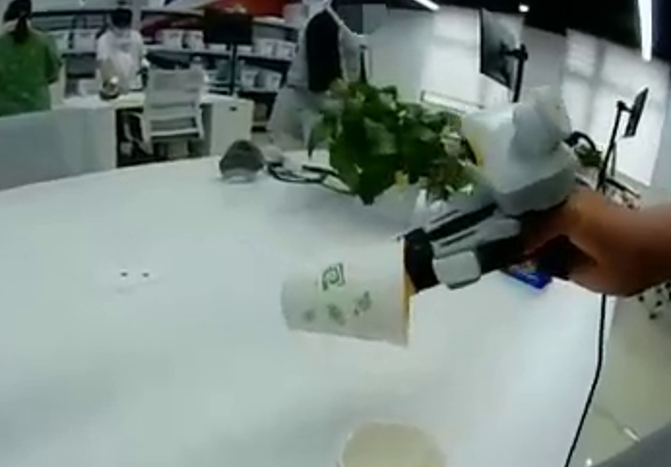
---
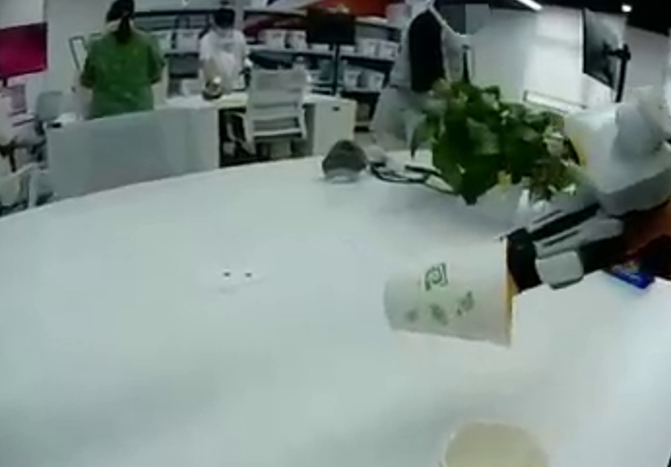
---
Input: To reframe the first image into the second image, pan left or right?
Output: left
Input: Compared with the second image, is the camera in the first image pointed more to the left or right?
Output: right
